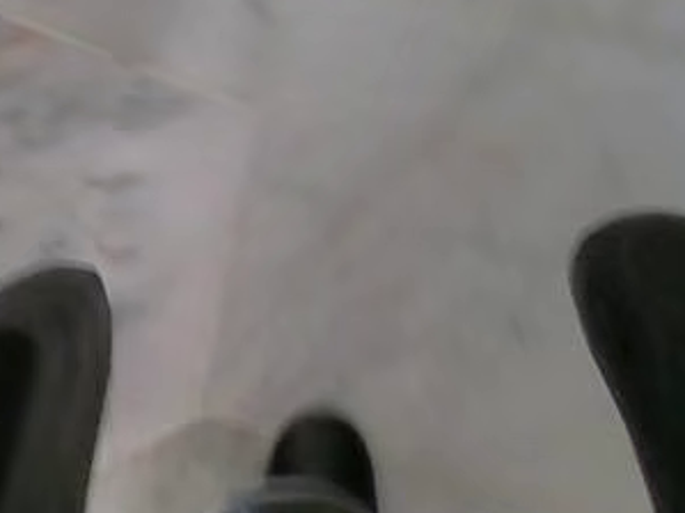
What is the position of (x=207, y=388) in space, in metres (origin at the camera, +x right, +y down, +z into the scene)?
(-0.097, 0.093, 0.652)

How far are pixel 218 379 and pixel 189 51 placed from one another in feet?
0.766

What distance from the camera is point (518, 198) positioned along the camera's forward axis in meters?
0.644

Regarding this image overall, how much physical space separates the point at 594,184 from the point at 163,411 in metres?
0.335

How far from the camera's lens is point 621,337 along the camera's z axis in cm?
9.6

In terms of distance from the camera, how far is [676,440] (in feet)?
0.288

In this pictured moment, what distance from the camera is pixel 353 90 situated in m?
0.642

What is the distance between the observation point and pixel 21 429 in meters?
0.065

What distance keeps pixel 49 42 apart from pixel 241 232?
19.7 cm

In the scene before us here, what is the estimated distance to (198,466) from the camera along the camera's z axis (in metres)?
0.654

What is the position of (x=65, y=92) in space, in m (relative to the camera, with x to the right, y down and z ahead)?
(-0.200, -0.119, 0.643)

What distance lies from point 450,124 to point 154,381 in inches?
10.79

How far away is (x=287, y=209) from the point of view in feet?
2.122

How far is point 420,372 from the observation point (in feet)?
2.132

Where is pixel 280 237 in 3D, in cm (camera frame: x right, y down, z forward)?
(-4.5, -1.4, 64.7)

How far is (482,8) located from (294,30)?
12.8 centimetres

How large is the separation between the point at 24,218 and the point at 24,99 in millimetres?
87

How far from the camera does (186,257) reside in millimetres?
649
